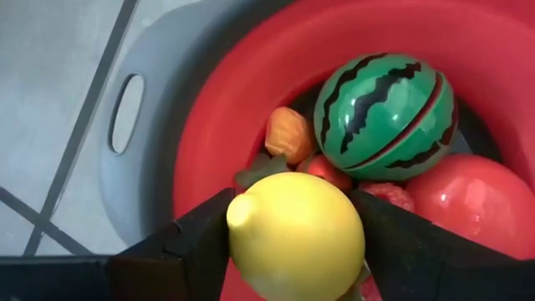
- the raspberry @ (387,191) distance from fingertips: 4 cm
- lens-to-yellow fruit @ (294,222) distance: 8 cm
